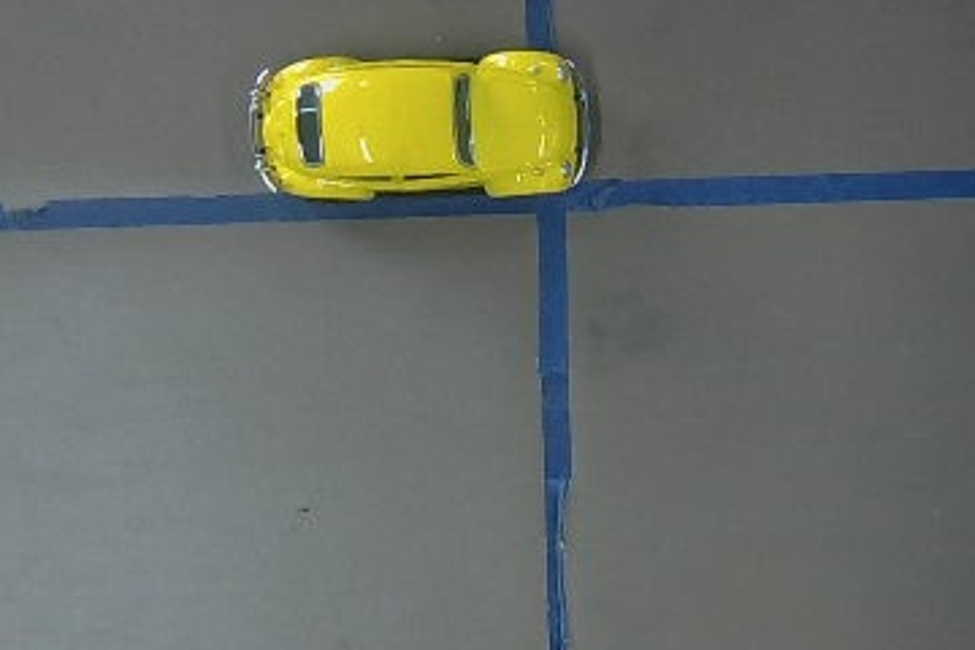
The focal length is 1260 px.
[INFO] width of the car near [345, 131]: 4.2cm
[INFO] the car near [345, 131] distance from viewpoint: 40.5cm
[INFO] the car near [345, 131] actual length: 11.2cm
